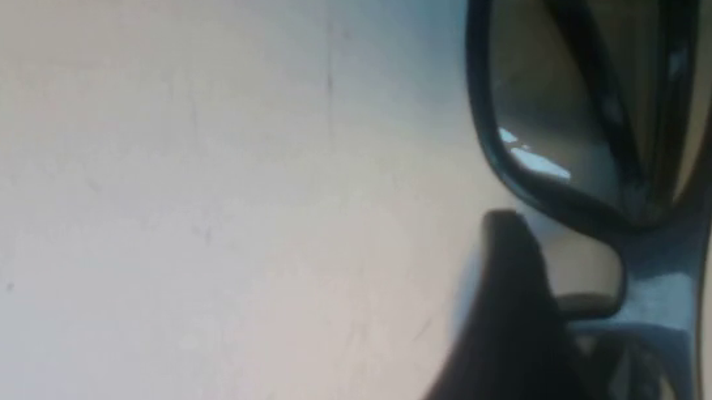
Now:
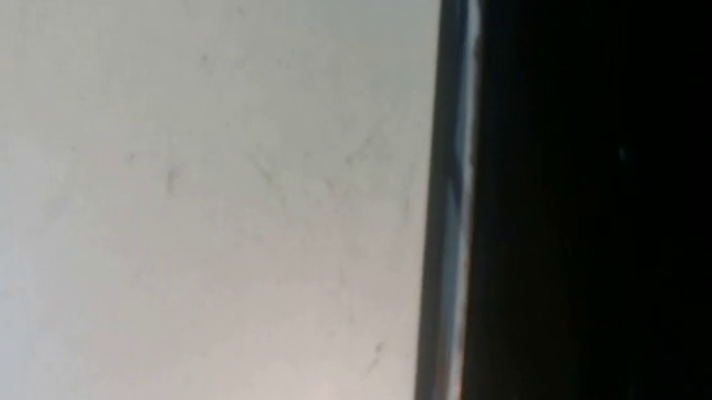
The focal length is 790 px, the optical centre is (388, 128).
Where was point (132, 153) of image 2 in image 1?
out of view
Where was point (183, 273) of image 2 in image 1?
out of view
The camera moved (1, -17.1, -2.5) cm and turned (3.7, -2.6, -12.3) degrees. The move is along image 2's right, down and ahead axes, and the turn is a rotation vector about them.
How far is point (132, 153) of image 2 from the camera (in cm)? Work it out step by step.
Same point in image 1: out of view, so can't triangulate
Estimated depth: about 13.6 cm
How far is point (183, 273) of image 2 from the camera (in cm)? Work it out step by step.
Same point in image 1: out of view, so can't triangulate
Estimated depth: about 14.1 cm
